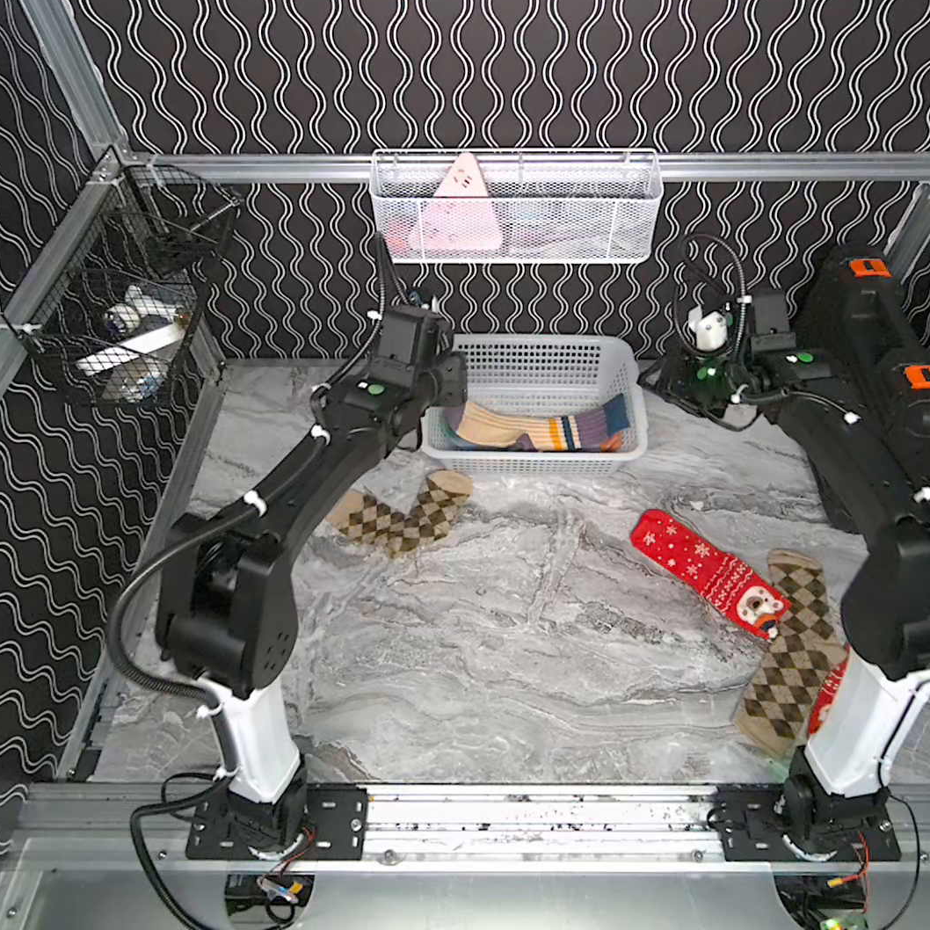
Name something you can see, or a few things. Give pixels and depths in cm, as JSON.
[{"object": "white items in black basket", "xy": [135, 359], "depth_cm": 74.4}, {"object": "aluminium base rail", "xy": [440, 823], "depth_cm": 77.2}, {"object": "pink triangular item", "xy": [461, 215], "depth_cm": 87.8}]
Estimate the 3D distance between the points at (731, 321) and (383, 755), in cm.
66.3
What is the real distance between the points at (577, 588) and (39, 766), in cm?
71.6
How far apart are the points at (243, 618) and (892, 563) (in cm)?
48.6
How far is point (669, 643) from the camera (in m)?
0.90
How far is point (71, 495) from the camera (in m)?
0.86
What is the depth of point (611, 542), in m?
1.00
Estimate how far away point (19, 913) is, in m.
0.71
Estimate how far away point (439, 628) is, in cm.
91.4
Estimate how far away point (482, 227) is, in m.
0.89
